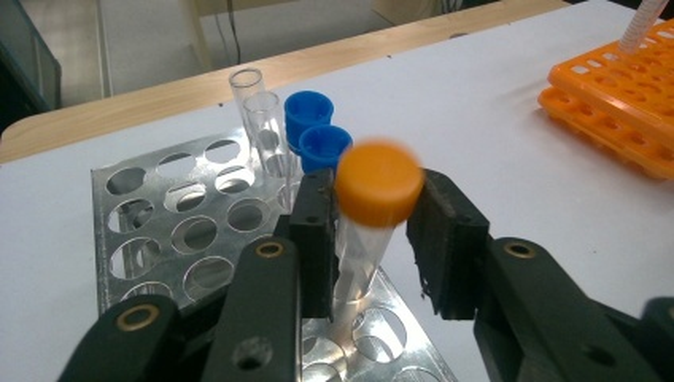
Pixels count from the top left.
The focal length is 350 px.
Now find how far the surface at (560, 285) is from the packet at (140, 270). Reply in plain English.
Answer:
I don't see any packet in this image.
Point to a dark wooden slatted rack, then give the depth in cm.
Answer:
I can't see the dark wooden slatted rack here.
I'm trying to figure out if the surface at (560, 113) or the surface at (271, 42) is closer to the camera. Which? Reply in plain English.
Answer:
The nearer one is the surface at (560, 113).
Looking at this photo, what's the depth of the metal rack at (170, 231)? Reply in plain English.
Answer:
Roughly 14.4 cm.
